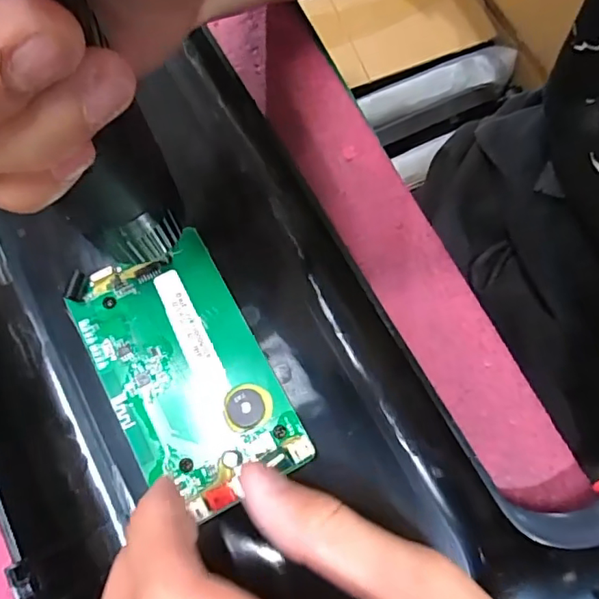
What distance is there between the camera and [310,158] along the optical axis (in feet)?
0.802

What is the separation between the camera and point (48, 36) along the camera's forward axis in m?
0.085

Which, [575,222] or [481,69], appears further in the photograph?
[481,69]

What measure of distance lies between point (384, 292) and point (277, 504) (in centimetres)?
10.8

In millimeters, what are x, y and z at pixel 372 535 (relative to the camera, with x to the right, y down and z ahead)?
(19, 62, 141)

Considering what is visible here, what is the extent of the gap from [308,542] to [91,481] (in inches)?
4.06

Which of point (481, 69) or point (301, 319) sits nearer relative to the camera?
point (301, 319)

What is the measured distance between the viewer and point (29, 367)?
0.214 metres

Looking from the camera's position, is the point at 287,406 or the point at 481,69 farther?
the point at 481,69

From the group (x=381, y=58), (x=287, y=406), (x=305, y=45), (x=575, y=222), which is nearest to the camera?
(x=287, y=406)

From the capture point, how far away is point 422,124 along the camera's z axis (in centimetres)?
91.1

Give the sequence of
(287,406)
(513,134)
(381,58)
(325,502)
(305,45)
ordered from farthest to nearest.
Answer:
1. (381,58)
2. (513,134)
3. (305,45)
4. (287,406)
5. (325,502)

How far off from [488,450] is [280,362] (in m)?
0.087

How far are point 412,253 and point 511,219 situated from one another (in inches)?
9.16

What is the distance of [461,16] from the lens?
36.90 inches

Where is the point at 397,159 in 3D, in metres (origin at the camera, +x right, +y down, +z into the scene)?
(0.165, -0.234, 0.902)

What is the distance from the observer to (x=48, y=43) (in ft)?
0.282

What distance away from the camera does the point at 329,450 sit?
0.206 metres

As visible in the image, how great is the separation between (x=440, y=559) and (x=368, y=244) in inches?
5.14

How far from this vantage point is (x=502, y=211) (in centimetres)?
42.8

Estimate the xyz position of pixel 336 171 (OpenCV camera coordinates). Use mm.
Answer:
(16, -58, 242)

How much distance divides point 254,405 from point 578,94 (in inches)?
11.47

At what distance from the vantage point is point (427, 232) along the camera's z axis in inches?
9.11
